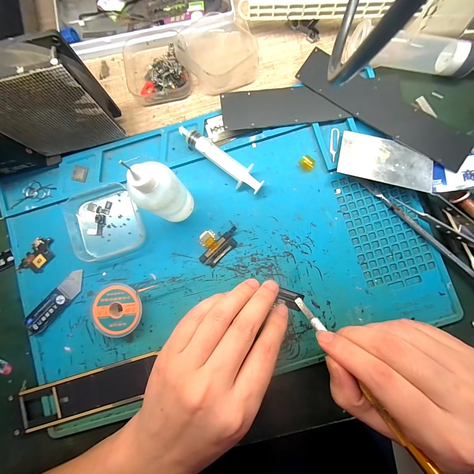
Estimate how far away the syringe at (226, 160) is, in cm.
20.9
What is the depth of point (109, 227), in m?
0.201
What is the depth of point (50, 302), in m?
0.206
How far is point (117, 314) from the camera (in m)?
0.197
